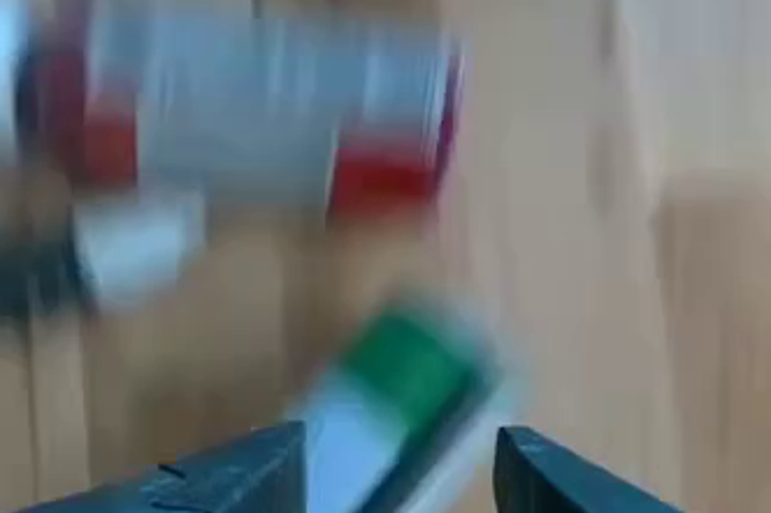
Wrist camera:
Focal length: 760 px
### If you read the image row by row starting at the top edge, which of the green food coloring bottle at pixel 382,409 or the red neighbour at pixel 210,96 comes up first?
the red neighbour

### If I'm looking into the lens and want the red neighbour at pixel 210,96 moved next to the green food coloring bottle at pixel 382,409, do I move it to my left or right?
left

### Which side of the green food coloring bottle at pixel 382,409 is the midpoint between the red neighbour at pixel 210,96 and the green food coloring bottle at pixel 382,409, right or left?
left

